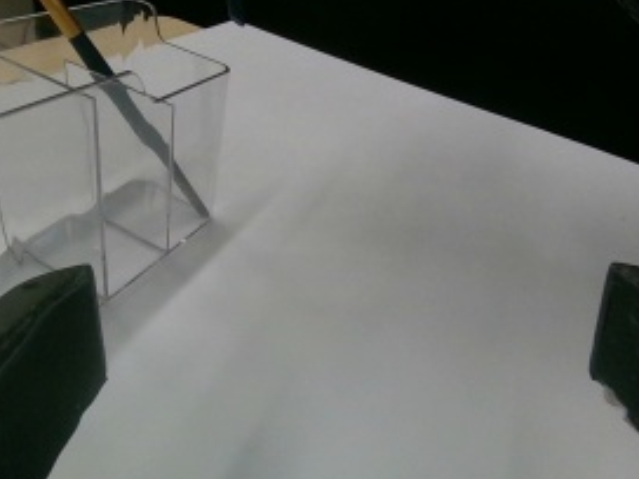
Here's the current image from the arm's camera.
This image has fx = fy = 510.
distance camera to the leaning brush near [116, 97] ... 16.9 centimetres
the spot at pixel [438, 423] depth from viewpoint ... 20.8 centimetres
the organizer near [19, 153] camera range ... 14.3 centimetres
